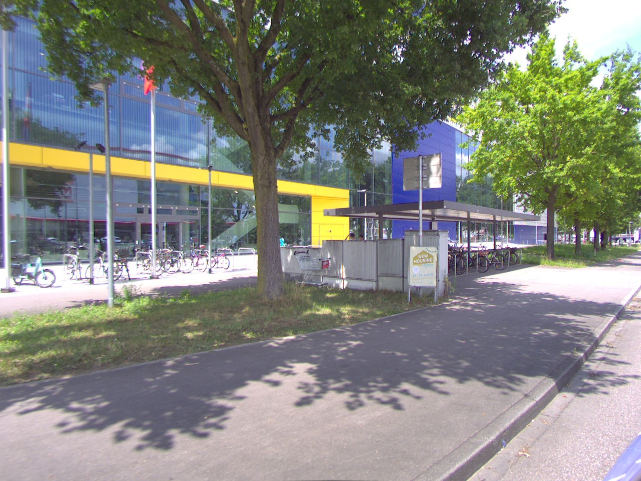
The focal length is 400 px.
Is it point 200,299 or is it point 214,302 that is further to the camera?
point 200,299

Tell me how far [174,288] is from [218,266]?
23.3ft

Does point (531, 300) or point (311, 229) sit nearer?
point (531, 300)

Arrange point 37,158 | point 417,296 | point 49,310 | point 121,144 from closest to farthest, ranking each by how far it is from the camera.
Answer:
1. point 49,310
2. point 417,296
3. point 37,158
4. point 121,144

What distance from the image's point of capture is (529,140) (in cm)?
2273

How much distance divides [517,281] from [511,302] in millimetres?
5084

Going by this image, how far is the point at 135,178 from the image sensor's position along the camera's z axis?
72.3ft

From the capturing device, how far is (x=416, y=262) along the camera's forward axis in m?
8.88

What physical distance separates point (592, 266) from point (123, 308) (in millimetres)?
22261

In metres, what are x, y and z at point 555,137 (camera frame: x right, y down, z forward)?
(16.58, -6.97, 27.44)

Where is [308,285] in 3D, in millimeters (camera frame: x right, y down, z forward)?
(-369, 1331, 12331)

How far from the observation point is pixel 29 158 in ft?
57.6

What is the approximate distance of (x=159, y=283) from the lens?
1271cm

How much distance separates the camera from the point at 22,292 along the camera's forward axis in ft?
36.6

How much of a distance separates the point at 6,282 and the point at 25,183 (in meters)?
18.5

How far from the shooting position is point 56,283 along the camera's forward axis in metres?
12.6

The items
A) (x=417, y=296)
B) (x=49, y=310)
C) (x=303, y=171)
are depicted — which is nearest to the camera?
(x=49, y=310)

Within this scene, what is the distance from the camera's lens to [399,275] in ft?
34.2

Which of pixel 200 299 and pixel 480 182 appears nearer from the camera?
pixel 200 299

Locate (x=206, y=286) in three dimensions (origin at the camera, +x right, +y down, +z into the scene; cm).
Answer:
(-344, 133, 1214)

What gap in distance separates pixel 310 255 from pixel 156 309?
17.3 ft

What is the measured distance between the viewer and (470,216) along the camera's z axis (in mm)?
19731

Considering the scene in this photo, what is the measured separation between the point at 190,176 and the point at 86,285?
11.9 meters
